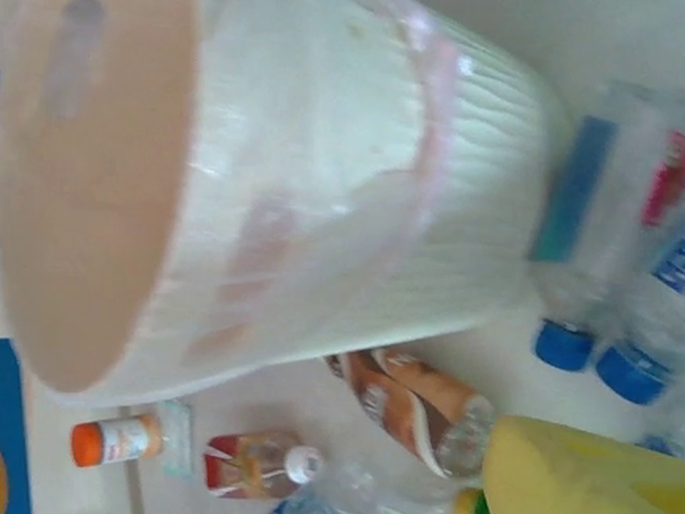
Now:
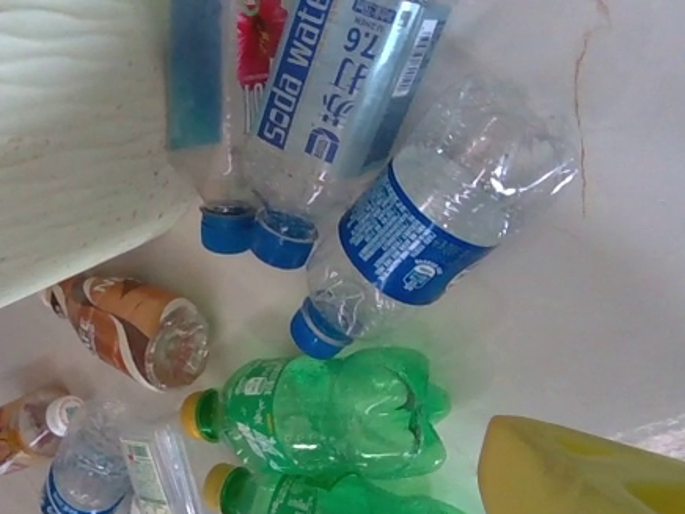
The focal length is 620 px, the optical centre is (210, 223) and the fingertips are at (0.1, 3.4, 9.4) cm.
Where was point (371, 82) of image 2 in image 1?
out of view
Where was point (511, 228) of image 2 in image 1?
out of view
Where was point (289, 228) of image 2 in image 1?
[653, 365]
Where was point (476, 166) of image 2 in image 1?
out of view
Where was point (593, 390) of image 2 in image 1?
out of view
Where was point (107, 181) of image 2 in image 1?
[477, 273]
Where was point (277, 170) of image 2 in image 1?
[666, 310]
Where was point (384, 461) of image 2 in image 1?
out of view
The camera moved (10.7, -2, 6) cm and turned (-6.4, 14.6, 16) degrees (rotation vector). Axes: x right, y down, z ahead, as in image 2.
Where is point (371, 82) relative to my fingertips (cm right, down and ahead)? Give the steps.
In image 1: out of view, so can't triangulate
Depth by eye ≈ 24.9 cm
Right of the camera = (x - centre x) × depth / focal length = (371 - 210) × 24.9 / 620 = 6.5 cm
Down from the camera = (y - centre y) × depth / focal length = (82 - 223) × 24.9 / 620 = -5.7 cm
Offset = (right, down, depth) - fingertips = (6.5, -5.7, 24.9) - (0.1, 3.4, 9.4) = (6.4, -9.1, 15.5) cm
Would the fingertips close on that exact spot? no
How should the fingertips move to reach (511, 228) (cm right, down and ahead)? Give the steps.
In image 1: out of view, so can't triangulate
Depth by eye ≈ 25.5 cm
Right of the camera = (x - centre x) × depth / focal length = (511 - 210) × 25.5 / 620 = 12.4 cm
Down from the camera = (y - centre y) × depth / focal length = (228 - 223) × 25.5 / 620 = 0.2 cm
Offset = (right, down, depth) - fingertips = (12.4, 0.2, 25.5) - (0.1, 3.4, 9.4) = (12.3, -3.2, 16.1) cm
Would the fingertips close on that exact spot? no
